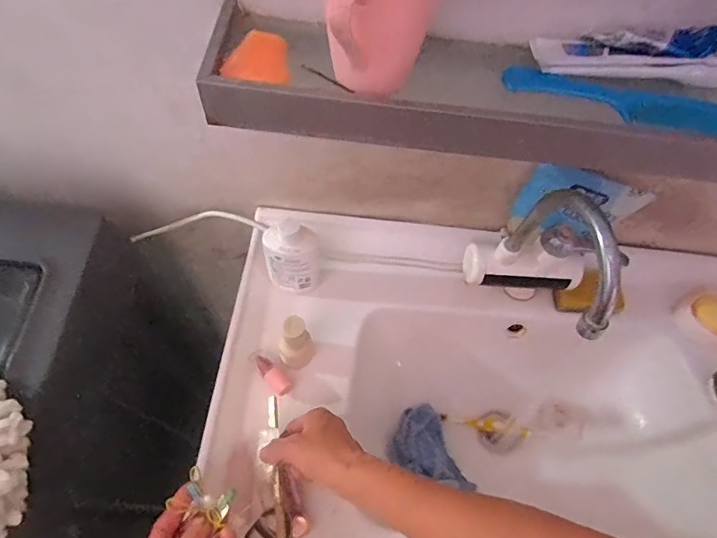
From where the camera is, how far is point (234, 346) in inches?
21.79

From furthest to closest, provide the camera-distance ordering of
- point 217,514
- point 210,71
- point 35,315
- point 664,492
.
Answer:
point 664,492 > point 35,315 > point 217,514 > point 210,71

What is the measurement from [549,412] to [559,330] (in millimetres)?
138

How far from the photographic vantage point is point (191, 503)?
16.45 inches

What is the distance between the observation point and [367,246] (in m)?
0.658

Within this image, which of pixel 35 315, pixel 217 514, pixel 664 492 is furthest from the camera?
pixel 664 492

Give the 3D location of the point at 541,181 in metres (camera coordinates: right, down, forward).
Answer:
(0.228, -0.109, 0.542)

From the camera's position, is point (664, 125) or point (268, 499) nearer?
point (664, 125)

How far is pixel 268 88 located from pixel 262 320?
1.055ft

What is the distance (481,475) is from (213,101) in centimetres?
59.8

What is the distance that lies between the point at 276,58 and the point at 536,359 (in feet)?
1.844

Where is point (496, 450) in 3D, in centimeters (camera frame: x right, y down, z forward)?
(21.0, 27.6, 66.4)

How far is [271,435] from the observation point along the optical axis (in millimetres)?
485

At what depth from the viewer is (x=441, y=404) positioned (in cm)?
69.3

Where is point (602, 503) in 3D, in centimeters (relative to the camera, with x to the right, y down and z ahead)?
(34.1, 32.7, 60.5)

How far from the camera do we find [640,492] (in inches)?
23.33

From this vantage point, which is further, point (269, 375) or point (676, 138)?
point (269, 375)

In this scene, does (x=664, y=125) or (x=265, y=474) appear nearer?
(x=664, y=125)

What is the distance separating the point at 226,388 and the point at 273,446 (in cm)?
10.9

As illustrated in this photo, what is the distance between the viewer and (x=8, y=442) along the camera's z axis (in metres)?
0.389

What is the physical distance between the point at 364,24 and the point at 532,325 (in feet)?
1.670

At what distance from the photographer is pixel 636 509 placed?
588 mm

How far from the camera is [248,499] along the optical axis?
0.481m
